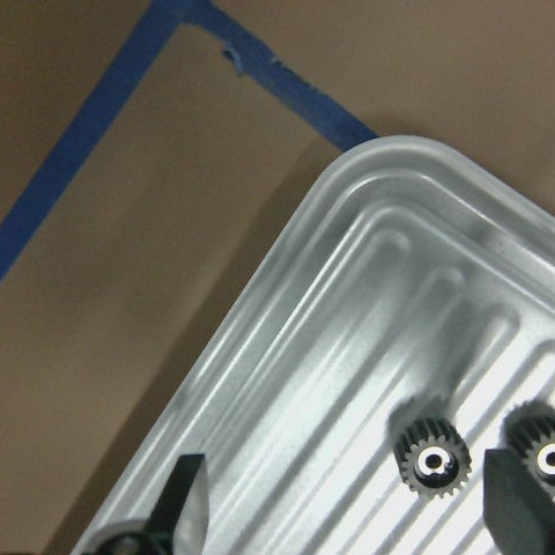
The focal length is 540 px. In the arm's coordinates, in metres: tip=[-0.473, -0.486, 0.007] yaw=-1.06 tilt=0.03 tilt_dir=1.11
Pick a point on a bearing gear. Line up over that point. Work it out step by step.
Bearing gear: at (433, 459)
Where the gripper would land: (340, 458)
Gap right in the image ≈ 0.027 m
Gap up in the image ≈ 0.002 m
Image right, in the arm's axes = (cos(yaw), sin(yaw)) = (cos(-1.06), sin(-1.06)) = (0.489, -0.872)
Image up, in the arm's axes = (-sin(yaw), cos(yaw)) = (0.872, 0.489)
Move = gap right × image right + gap up × image up = 0.027 × (0.489, -0.872) + 0.002 × (0.872, 0.489) = (0.015, -0.023) m
Goal = tip + move = (-0.473, -0.486) + (0.015, -0.023) = (-0.458, -0.509) m
Length of the move = √(0.015² + (-0.023)²) = 0.027 m
Lined up before the move (within 0.02 m)? 0.027 ≥ 0.02, so no
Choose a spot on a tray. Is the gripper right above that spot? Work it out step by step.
Tray: at (312, 272)
Where the gripper would land: (340, 458)
Gap right in the image ≈ -0.007 m
Gap up in the image ≈ 0.059 m
Image right, in the arm's axes = (cos(yaw), sin(yaw)) = (cos(-1.06), sin(-1.06)) = (0.489, -0.872)
Image up, in the arm's axes = (-sin(yaw), cos(yaw)) = (0.872, 0.489)
Move = gap right × image right + gap up × image up = -0.007 × (0.489, -0.872) + 0.059 × (0.872, 0.489) = (0.048, 0.035) m
Goal = tip + move = (-0.473, -0.486) + (0.048, 0.035) = (-0.425, -0.451) m
Length of the move = √(0.048² + 0.035²) = 0.059 m
Lined up (within 0.02 m)? 0.059 ≥ 0.02, so no
